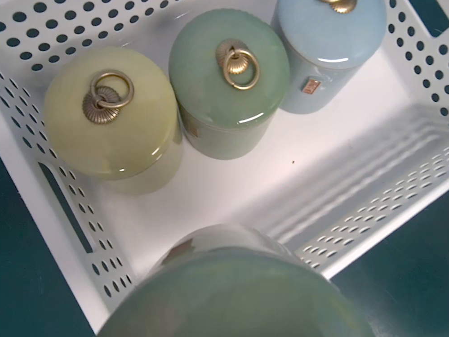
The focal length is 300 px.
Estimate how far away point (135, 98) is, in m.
0.178
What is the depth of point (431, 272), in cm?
28.4
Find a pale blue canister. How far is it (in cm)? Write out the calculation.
Location: (331, 12)
Edge pixels: (281, 38), (384, 27)
Apparent size = √((384 - 281)² + (38 - 27)²) = 104 px
Real size ≈ 7.3 cm
Depth = focal length · real size / apparent size = 300 · 7.3 / 104 = 21.1 cm
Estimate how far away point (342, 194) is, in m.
0.282
